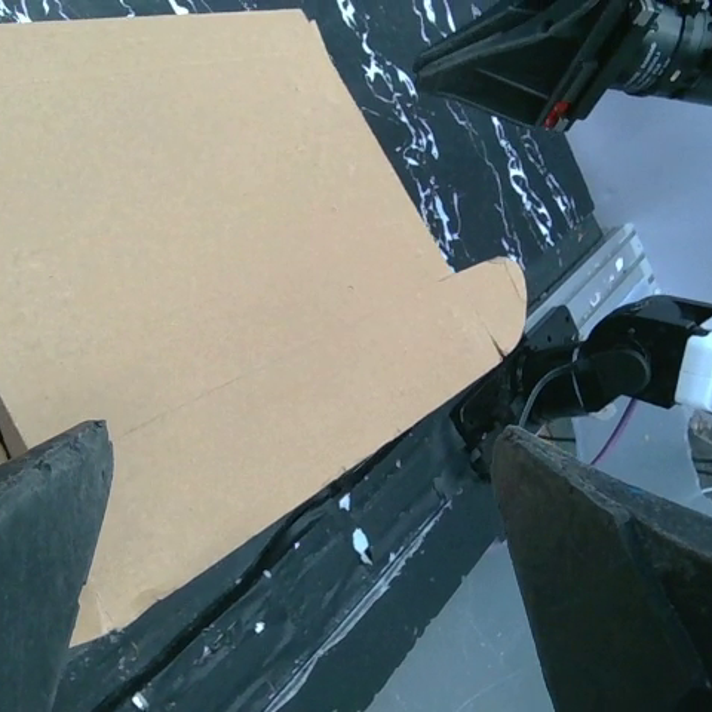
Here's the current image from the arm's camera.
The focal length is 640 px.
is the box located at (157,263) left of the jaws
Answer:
yep
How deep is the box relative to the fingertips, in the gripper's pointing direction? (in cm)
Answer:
~12.8 cm
